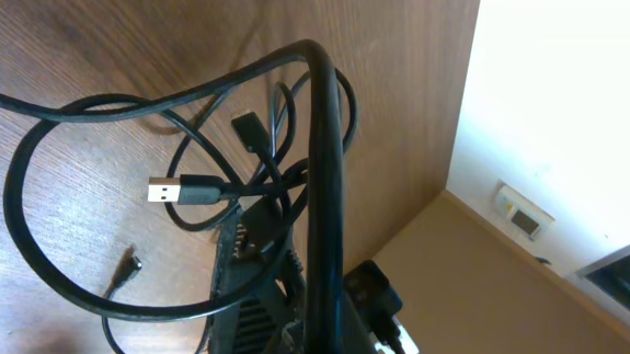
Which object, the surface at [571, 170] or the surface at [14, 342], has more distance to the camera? surface at [571, 170]
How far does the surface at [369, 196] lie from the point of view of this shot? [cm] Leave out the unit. 68.4
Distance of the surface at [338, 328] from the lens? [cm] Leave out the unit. 6.9
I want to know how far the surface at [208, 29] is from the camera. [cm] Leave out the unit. 26.7
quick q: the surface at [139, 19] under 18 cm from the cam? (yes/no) no
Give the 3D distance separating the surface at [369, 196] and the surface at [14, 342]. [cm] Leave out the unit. 53.2
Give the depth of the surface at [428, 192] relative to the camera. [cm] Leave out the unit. 93.7
